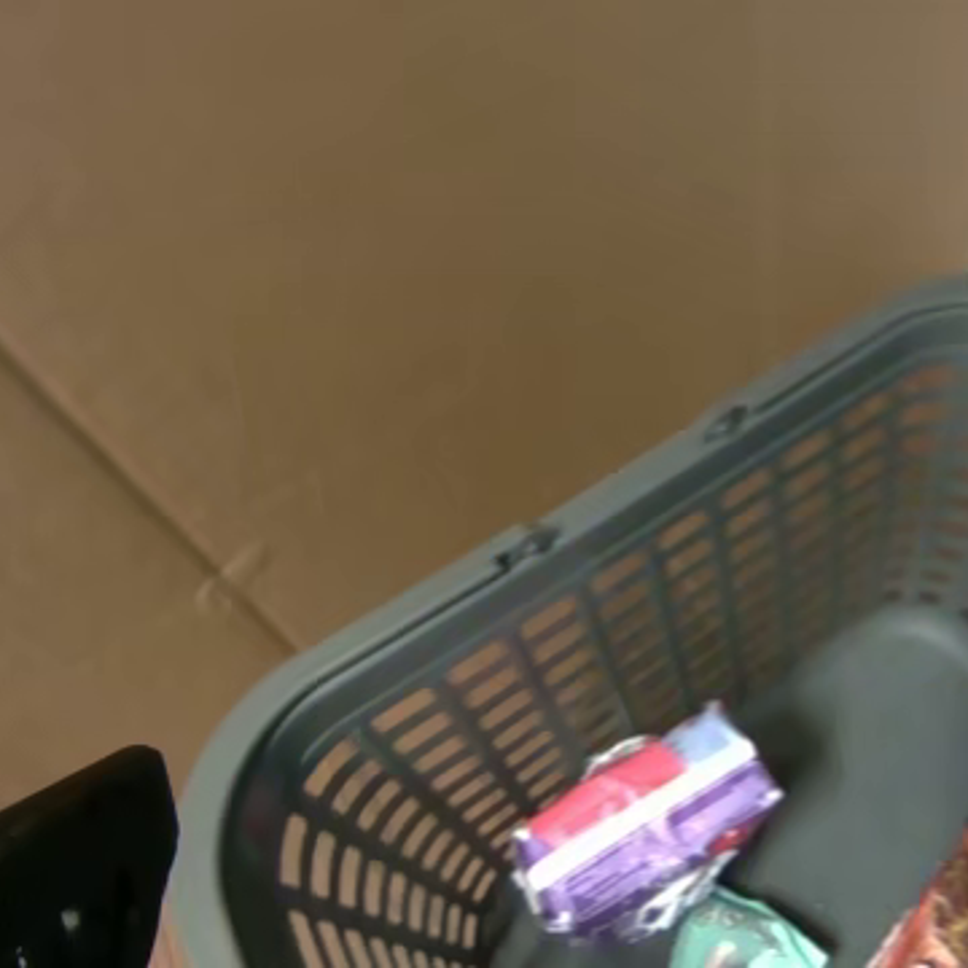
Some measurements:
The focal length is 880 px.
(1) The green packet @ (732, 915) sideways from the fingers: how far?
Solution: 7.9 cm right
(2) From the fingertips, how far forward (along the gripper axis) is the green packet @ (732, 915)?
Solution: 24.2 cm
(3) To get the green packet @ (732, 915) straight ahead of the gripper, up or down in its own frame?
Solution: down
